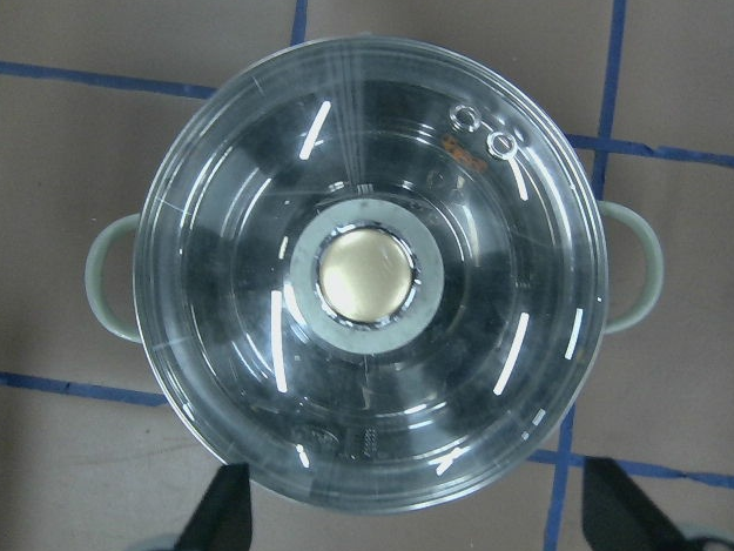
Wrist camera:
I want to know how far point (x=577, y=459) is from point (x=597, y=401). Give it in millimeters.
About 47 mm.

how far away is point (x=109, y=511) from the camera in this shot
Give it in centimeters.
41.8 cm, roughly.

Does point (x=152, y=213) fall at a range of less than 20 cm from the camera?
No.

